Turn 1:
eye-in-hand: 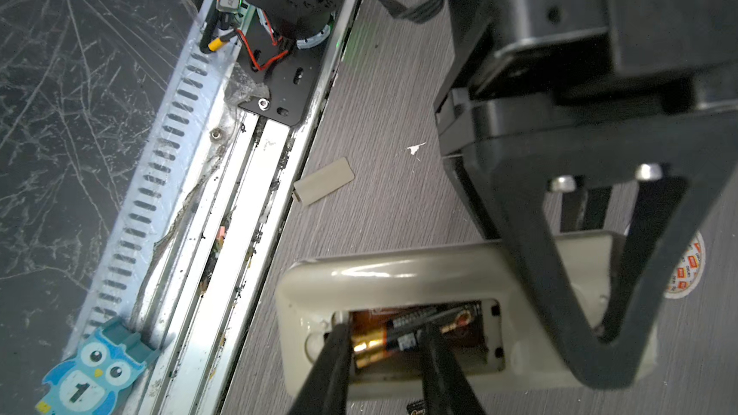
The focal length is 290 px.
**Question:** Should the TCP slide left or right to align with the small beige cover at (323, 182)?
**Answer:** Left

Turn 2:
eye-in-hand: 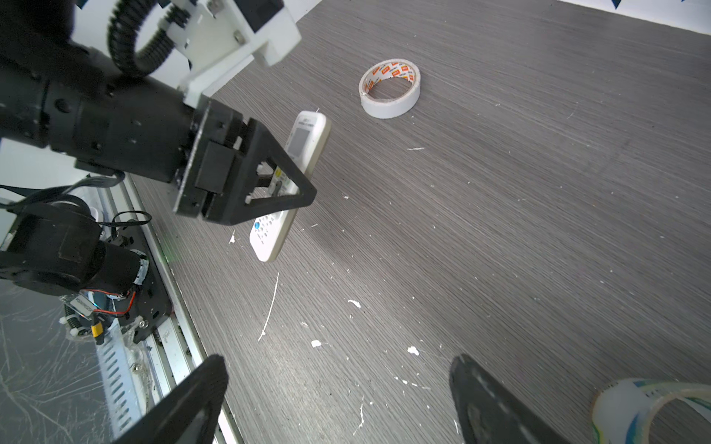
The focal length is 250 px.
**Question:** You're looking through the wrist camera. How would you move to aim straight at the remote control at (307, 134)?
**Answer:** Left 0.9 inches, up 2.2 inches

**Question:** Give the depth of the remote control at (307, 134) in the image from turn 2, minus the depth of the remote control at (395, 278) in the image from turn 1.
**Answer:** 4.4 inches

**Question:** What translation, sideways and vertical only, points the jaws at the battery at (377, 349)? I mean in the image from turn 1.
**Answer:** Left 0.1 inches, down 0.3 inches

